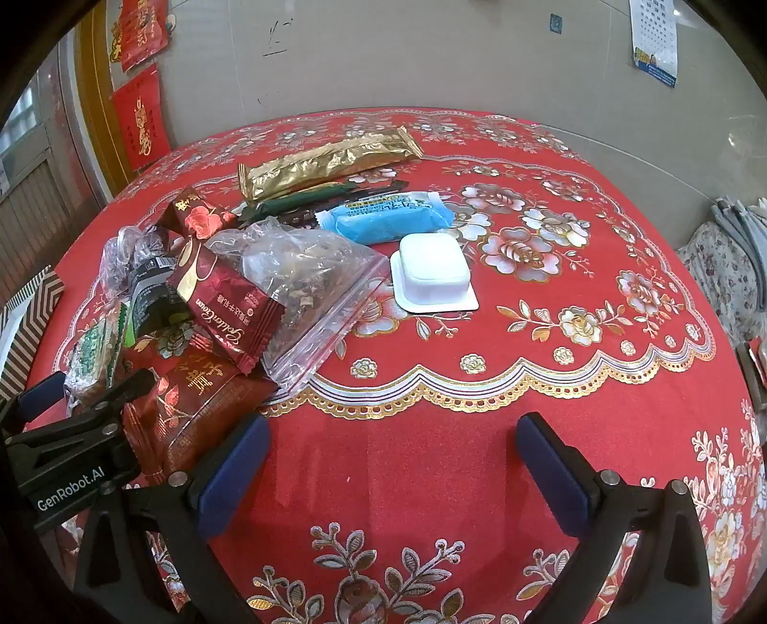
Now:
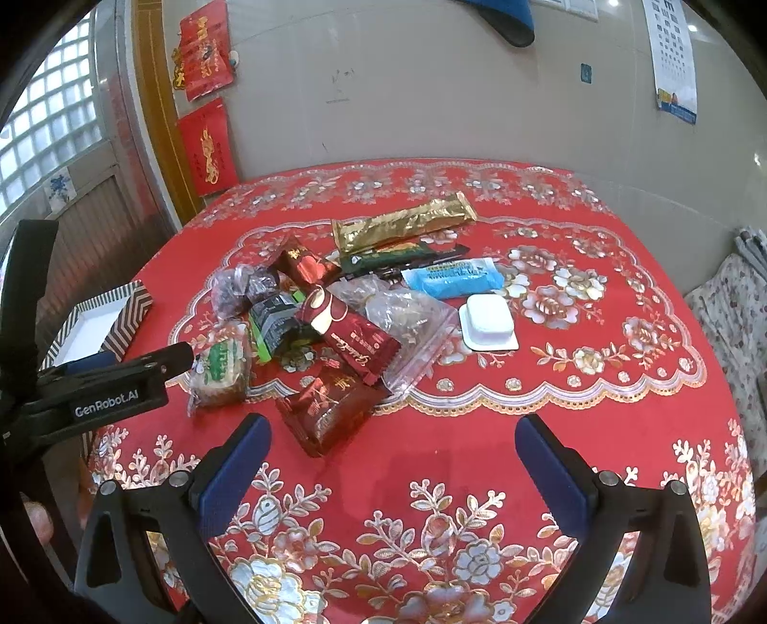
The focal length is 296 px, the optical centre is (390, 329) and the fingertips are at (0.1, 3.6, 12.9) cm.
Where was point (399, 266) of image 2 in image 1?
[313, 207]
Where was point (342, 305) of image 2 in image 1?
[211, 258]
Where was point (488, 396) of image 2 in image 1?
[433, 383]
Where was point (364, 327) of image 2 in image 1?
[233, 285]
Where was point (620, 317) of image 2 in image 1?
[612, 270]
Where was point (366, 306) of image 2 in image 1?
[244, 255]
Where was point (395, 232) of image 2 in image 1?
[316, 172]
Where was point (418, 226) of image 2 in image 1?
[345, 163]
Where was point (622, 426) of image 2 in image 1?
[634, 417]
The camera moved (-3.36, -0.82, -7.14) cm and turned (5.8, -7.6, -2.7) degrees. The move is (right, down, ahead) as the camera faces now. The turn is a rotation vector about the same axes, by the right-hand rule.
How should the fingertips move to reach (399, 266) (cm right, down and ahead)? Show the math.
Match in image 1: (313, 207)
Lens distortion: too large to triangulate
Depth ≈ 27.7 cm
Right of the camera ≈ 0.8 cm
Down from the camera ≈ -6.1 cm
Offset = (right, down, depth) - fingertips = (0.8, -6.1, 27.7) - (0.1, 3.6, 12.9) = (0.7, -9.7, 14.8) cm
Between the fingers? no
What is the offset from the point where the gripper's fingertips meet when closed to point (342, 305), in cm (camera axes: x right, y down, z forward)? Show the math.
Match in image 1: (211, 258)
Lens distortion: too large to triangulate
Depth ≈ 20.2 cm
Right of the camera = (x - centre x) * depth / focal length = (342 - 390) * 20.2 / 296 = -3.3 cm
Down from the camera = (y - centre y) * depth / focal length = (305 - 329) * 20.2 / 296 = -1.6 cm
Offset = (right, down, depth) - fingertips = (-3.3, -1.6, 20.2) - (0.1, 3.6, 12.9) = (-3.4, -5.2, 7.3) cm
Between the fingers? no
